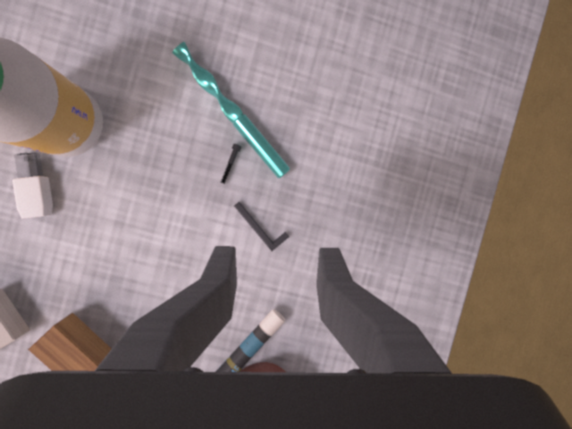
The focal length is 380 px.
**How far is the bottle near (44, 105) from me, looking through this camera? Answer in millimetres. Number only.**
173

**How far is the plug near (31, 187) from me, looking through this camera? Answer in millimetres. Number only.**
230

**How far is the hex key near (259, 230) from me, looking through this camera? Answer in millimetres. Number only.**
257

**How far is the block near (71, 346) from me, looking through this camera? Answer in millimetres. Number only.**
223

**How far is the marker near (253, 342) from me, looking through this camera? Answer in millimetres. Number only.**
252

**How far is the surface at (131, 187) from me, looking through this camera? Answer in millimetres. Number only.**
249

